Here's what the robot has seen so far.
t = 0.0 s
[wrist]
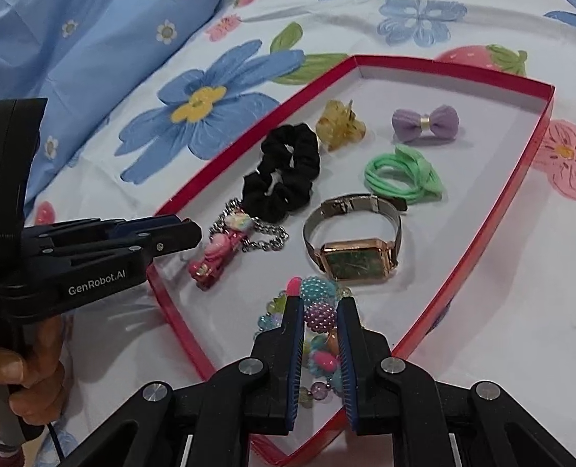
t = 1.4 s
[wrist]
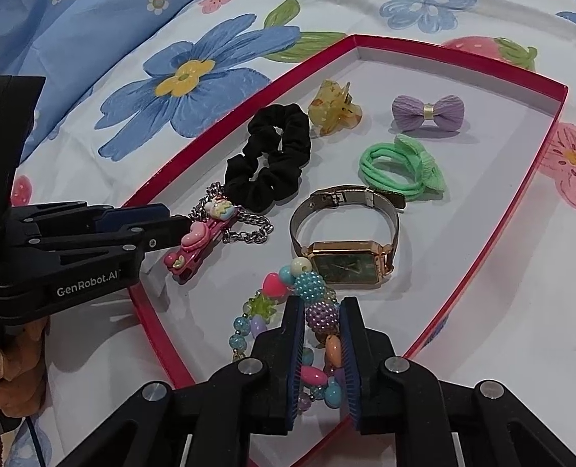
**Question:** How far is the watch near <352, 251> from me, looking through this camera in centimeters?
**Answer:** 13.1 cm.

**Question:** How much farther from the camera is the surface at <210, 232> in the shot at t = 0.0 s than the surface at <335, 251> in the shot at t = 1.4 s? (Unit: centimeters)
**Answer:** 10.2 cm.

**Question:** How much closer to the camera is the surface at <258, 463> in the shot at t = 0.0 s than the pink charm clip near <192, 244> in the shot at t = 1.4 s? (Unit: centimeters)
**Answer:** 6.8 cm.

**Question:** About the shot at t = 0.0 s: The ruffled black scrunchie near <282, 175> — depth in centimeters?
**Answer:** 22.6 cm.

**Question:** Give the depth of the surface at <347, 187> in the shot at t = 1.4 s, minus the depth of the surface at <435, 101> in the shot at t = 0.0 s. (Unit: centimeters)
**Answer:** -5.6 cm.

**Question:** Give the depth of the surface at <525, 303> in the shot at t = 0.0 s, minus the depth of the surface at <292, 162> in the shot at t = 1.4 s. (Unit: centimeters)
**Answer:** -7.9 cm.

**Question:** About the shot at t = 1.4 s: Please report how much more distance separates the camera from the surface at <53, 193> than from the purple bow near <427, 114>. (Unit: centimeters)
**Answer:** 10.7 cm.

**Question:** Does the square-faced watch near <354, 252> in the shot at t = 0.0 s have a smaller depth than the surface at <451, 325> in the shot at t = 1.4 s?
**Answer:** No.

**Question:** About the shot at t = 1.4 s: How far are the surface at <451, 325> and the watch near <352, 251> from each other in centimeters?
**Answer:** 5.7 cm.

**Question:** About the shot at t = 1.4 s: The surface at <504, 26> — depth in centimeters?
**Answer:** 21.3 cm.

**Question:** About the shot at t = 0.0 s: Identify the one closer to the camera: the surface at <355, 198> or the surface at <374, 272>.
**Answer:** The surface at <374, 272>.

